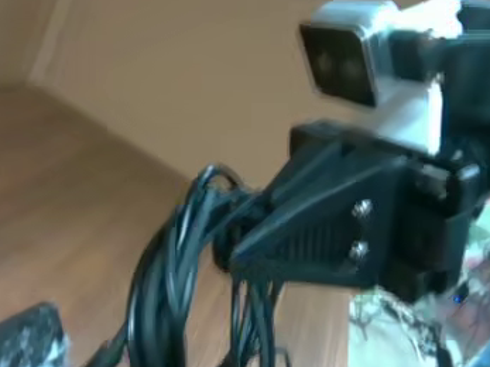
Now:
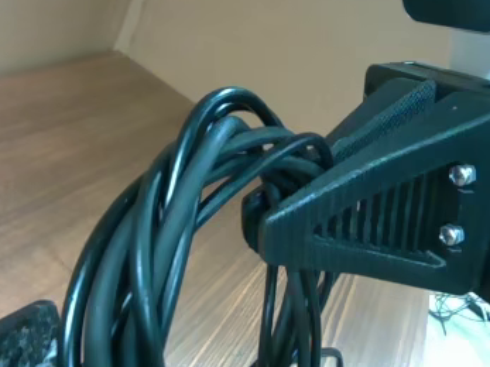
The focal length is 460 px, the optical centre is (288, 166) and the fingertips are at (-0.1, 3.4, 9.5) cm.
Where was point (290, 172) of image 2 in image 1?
[249, 217]
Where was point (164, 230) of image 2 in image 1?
[182, 262]
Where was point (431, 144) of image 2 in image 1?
[342, 189]
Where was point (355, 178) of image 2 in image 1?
[292, 216]
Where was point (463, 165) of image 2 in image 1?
[364, 200]
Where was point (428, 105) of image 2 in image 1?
[337, 160]
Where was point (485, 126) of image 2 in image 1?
[375, 174]
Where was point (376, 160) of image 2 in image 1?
[306, 202]
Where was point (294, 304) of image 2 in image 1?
[254, 309]
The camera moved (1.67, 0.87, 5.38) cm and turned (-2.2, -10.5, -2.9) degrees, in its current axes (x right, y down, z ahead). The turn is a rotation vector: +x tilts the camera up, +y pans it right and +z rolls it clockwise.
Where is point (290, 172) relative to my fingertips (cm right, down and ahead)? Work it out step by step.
Same point in image 1: (249, 217)
Lens distortion: small
Corrected for the turn = (249, 217) rotated by (2.2, 10.5, 2.9) degrees = (331, 199)
Parallax in x = 331 - 290 = 41 px
Pixels from centre = 331 - 288 = 43 px
Depth = (focal length · move right - pixels from centre · move ahead) / parallax = (460 · 1.67 - 43 · 5.38) / 41 = (768.2 - 231.34) / 41 = 536.86 / 41 = 13.1 cm
Right of the camera = (x - centre x) · depth / focal length = (290 - 288) · 13.1 / 460 = 0.1 cm
Down from the camera = (y - centre y) · depth / focal length = (172 - 166) · 13.1 / 460 = 0.2 cm
Offset = (right, down, depth) - fingertips = (0.1, 0.2, 13.1) - (-0.1, 3.4, 9.5) = (0.2, -3.2, 3.6) cm
Would the fingertips close on that exact spot? no
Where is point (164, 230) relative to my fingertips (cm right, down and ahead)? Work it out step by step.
Same point in image 1: (182, 262)
Lens distortion: small
Corrected for the turn = (182, 262) rotated by (2.2, 10.5, 2.9) degrees = (264, 238)
Parallax in x = 264 - 164 = 100 px
Pixels from centre = 264 - 288 = -24 px
Depth = (focal length · move right - pixels from centre · move ahead) / parallax = (460 · 1.67 - (-24) · 5.38) / 100 = (768.2 - (-129.12)) / 100 = 897.32 / 100 = 9.0 cm
Right of the camera = (x - centre x) · depth / focal length = (164 - 288) · 9.0 / 460 = -2.4 cm
Down from the camera = (y - centre y) · depth / focal length = (230 - 166) · 9.0 / 460 = 1.3 cm
Offset = (right, down, depth) - fingertips = (-2.4, 1.3, 9.0) - (-0.1, 3.4, 9.5) = (-2.3, -2.1, -0.5) cm
Would the fingertips close on that exact spot? no
